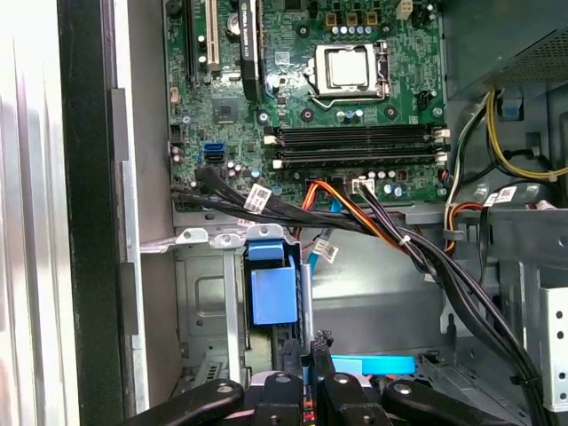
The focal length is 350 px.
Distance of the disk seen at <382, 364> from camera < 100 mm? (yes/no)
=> No
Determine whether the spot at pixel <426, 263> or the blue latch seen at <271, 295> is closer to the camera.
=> The blue latch seen at <271, 295> is nearer.
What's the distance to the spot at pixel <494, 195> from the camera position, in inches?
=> Roughly 10.0 in.
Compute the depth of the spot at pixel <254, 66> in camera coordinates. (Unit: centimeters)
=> Maybe 23.8 cm.
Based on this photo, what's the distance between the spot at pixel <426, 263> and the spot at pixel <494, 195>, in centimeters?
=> I'd say 7.1 cm.
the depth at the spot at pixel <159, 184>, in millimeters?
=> It's about 265 mm away.
